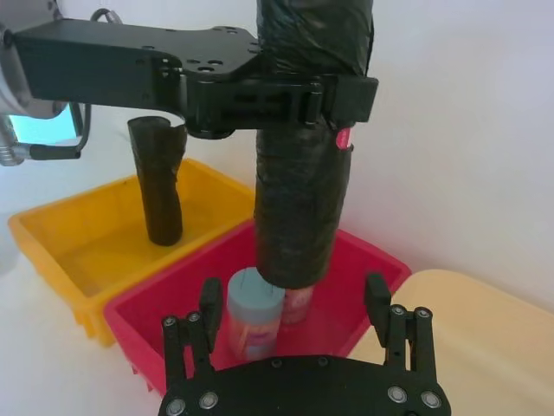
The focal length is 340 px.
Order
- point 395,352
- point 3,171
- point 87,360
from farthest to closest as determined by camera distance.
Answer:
point 3,171, point 87,360, point 395,352

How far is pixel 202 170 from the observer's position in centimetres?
48.6

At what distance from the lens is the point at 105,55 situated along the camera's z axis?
14.3 centimetres

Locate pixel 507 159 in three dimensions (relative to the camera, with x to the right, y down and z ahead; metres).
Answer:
(0.208, -0.044, 0.306)

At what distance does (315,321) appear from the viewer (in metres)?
0.37

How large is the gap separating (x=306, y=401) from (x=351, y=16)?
0.472 feet

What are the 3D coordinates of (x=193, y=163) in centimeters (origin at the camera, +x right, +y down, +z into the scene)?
(-12.5, -6.5, 49.8)

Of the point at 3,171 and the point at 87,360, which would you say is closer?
the point at 87,360

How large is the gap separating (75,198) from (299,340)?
312 mm

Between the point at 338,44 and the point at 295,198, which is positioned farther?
the point at 295,198

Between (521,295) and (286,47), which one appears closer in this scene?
(286,47)

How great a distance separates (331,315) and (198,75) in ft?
1.03

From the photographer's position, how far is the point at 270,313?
0.932 ft

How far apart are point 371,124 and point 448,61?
0.313 feet

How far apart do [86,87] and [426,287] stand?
13.49 inches

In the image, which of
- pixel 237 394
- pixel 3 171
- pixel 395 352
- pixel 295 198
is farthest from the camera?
pixel 3 171

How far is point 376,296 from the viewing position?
6.10 inches

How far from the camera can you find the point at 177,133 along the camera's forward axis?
1.202ft

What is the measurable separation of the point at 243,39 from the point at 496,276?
0.34 meters

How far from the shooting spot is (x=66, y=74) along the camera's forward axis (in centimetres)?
14.7

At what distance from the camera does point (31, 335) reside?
12.86 inches

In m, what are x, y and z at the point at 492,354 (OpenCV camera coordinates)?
(0.213, 0.146, 0.335)

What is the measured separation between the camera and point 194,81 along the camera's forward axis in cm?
13.1
